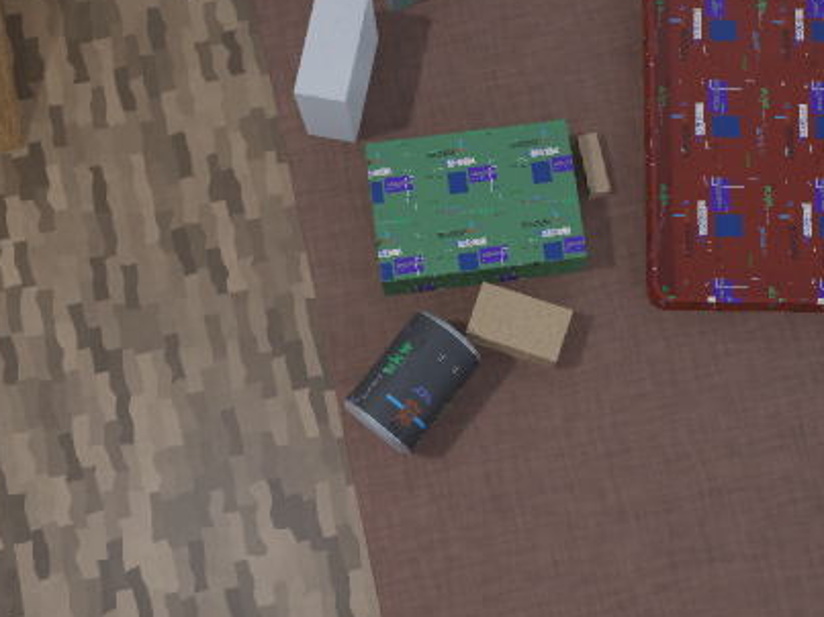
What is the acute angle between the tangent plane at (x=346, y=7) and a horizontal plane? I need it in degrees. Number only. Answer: 0
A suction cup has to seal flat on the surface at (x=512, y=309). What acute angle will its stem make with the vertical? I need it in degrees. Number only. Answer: 0
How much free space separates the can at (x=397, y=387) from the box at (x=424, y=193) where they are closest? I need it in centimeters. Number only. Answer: 3
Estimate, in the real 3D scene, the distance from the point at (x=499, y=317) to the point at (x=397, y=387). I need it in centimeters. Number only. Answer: 12
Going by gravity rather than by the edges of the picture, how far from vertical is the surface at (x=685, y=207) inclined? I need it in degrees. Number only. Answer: 90
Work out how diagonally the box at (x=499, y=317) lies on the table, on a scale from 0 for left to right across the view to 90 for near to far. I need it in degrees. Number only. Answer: 19
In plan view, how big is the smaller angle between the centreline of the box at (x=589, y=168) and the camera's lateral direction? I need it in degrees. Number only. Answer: 79
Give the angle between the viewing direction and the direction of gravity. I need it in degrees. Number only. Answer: 15
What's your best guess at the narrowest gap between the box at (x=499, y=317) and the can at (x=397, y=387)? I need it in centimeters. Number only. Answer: 1
